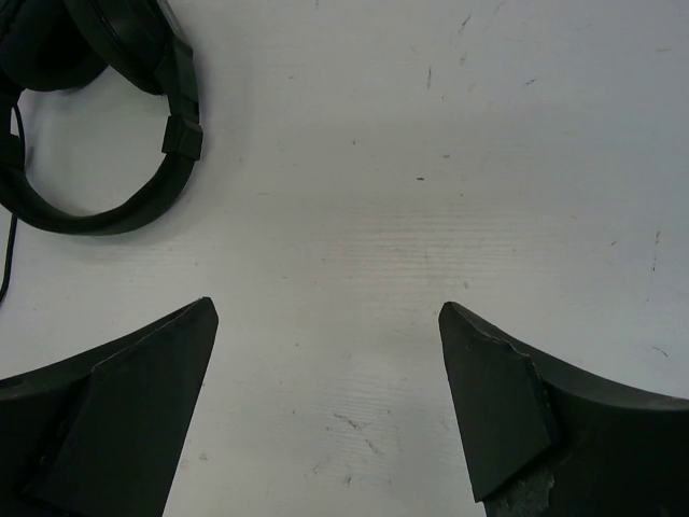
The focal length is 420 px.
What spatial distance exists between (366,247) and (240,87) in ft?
0.498

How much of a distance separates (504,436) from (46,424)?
88 millimetres

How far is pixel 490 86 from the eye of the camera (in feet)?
0.890

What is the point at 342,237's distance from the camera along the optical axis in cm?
28.0

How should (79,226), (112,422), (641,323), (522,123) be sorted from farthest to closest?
1. (79,226)
2. (522,123)
3. (641,323)
4. (112,422)

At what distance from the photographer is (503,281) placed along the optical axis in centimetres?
25.8

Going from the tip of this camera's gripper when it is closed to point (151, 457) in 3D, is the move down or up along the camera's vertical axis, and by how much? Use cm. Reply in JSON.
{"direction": "down", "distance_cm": 3.0}

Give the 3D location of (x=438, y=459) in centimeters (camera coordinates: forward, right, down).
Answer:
(25.4, 5.7, 11.8)

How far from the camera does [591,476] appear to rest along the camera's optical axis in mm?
64

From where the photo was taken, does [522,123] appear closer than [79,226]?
Yes

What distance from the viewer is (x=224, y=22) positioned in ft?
1.034

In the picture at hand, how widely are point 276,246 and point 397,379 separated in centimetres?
11.9

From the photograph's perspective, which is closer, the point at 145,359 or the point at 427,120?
the point at 145,359

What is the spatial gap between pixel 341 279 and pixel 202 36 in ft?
0.708

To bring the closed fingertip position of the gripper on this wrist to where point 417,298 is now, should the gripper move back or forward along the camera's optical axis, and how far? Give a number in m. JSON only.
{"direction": "forward", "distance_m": 0.117}

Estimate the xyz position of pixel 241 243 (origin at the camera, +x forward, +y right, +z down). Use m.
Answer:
(0.294, -0.072, -0.015)

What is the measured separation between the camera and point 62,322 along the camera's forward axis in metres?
0.316

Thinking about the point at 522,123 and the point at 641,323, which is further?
the point at 522,123

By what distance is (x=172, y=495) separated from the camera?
285mm

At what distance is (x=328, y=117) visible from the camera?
29.1cm

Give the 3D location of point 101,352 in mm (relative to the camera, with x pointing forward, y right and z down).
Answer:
(99, -57, 21)

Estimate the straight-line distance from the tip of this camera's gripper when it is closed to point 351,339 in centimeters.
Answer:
12.7

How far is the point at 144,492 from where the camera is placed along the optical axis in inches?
3.92

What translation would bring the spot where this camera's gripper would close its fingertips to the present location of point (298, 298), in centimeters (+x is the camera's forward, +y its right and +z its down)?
(13.3, -2.4, 0.6)

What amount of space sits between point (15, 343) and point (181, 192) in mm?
178

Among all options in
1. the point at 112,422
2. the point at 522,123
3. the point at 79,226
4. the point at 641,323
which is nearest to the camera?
the point at 112,422

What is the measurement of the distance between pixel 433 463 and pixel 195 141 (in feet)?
0.853
